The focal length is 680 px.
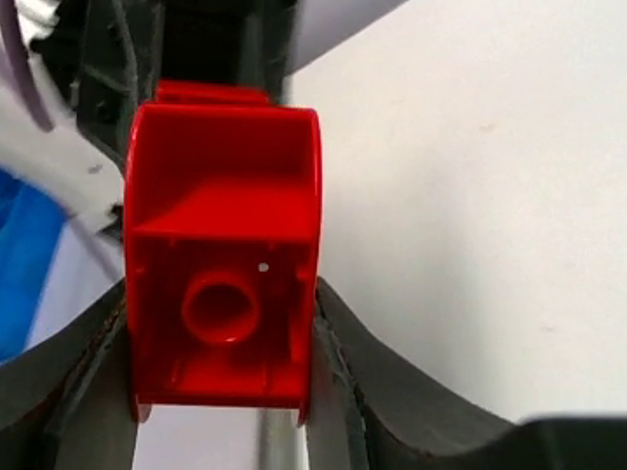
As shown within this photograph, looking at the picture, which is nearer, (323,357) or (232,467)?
(323,357)

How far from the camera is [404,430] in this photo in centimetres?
6.9

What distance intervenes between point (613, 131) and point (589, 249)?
0.100 m

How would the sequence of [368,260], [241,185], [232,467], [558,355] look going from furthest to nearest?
[368,260] > [232,467] > [558,355] > [241,185]

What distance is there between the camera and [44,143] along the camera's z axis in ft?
1.773

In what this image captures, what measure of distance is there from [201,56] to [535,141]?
36.6 centimetres

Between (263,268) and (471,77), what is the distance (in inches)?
22.39

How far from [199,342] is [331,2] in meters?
0.757

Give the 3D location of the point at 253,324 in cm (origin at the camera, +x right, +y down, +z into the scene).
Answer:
(-1.0, 1.5, 11.6)

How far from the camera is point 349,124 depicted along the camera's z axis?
720mm

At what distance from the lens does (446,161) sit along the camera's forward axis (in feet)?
1.978

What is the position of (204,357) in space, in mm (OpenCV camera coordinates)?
(-20, 22, 122)

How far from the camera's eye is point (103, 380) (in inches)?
3.88

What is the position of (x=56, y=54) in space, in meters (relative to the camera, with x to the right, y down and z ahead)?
(-0.147, -0.103, 0.375)

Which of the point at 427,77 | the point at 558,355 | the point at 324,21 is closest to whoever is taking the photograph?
the point at 558,355

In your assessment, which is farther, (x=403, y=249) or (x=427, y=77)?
(x=427, y=77)

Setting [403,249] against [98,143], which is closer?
[98,143]

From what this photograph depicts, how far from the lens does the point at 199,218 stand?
4.41 inches

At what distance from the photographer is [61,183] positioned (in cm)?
56.2

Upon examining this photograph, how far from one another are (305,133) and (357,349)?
0.130 feet

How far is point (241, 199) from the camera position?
0.381ft

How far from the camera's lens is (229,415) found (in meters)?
0.590
